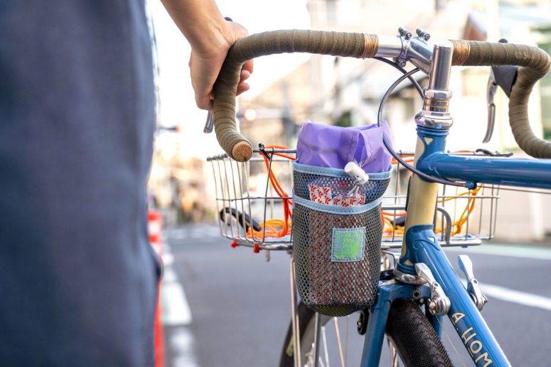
Input: the mesh pouch vs the wire basket located at <273, 203>, which is further away
A) the wire basket
B) the mesh pouch
Output: A
Input: Along the viewing direction, how far away is the brake lever located at <490, 106>?
A) 23.3 inches
B) 97.6 inches
C) 47.7 inches
Output: C
Input: The point at <342, 237> — depth?
A) 41.0 inches
B) 21.1 inches
C) 5.6 inches
D) 10.9 inches
Output: A
Input: From where this photo was taken, how far away is the point at <139, 207>?
A) 16.0 inches
B) 55.6 inches
C) 8.6 inches
D) 29.8 inches
Output: D
Input: Distance from the mesh pouch located at <337, 239> to the point at <190, 13>?
A) 41.4 inches
B) 22.5 inches
C) 12.2 inches
D) 76.1 inches
Output: C
Input: I'd like the distance from the camera to the point at <190, 13>.
A) 34.1 inches
B) 17.3 inches
C) 67.3 inches
Output: A
